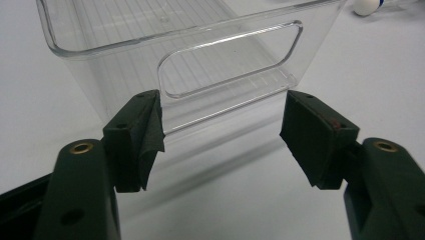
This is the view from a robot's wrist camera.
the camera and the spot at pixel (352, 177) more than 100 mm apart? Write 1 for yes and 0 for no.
0
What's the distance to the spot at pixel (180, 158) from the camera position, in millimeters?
Estimated at 144 mm.
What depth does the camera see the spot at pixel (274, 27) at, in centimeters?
About 11.7 cm.
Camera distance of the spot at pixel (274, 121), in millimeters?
The depth is 167 mm.
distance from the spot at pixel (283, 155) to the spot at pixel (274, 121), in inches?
approx 1.1 in
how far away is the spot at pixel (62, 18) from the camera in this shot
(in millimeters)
Around 215 mm.
